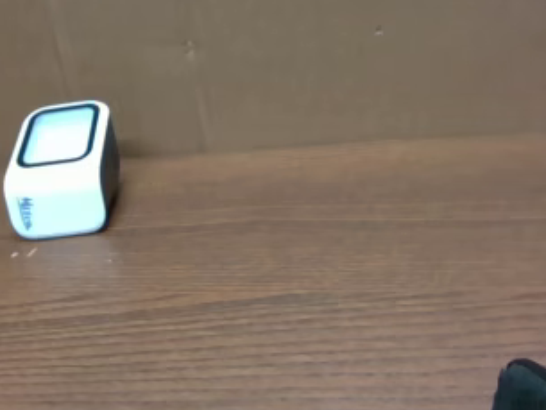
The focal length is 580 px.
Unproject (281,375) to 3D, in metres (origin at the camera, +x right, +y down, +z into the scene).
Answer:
(0.004, 0.099, 0.348)

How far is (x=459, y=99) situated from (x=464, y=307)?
0.276 m

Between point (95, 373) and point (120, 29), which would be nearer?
point (95, 373)

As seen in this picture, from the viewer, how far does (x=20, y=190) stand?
0.492 metres

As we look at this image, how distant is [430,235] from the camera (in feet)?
1.514

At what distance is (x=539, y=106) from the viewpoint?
588mm

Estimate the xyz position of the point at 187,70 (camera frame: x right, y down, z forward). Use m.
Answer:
(-0.093, -0.144, 0.612)

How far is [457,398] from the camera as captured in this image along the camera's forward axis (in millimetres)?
324

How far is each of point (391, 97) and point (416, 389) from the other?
34.5 cm

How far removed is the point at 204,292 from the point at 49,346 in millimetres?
114

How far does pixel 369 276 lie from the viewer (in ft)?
1.390

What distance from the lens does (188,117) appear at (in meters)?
0.639

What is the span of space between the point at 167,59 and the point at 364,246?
0.993 ft

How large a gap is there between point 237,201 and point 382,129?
18.3 centimetres

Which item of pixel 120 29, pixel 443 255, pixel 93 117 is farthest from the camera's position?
pixel 120 29

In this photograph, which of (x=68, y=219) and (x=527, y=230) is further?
(x=68, y=219)

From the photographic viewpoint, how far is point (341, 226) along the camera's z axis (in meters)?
0.486

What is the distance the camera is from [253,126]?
635mm

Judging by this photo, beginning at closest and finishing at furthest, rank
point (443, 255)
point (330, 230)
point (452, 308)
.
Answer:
point (452, 308) → point (443, 255) → point (330, 230)

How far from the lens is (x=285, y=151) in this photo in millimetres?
629

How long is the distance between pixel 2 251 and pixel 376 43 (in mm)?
406

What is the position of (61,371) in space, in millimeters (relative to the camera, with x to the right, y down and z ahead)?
(-136, 107, 367)

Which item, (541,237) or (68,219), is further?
(68,219)
